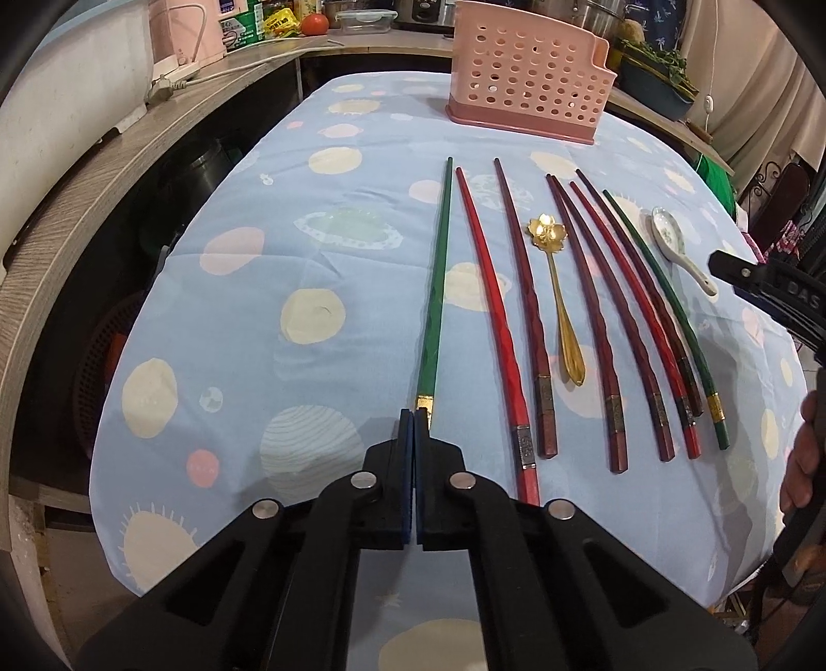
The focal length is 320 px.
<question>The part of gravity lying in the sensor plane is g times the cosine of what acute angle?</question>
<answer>61°</answer>
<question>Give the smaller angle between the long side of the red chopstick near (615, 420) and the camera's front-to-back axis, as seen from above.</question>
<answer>9°</answer>
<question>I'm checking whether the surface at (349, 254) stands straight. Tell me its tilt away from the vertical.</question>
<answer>90°</answer>
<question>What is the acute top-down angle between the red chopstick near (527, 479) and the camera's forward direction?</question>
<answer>11°</answer>
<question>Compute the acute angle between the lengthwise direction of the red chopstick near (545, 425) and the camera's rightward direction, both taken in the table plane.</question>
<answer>89°</answer>
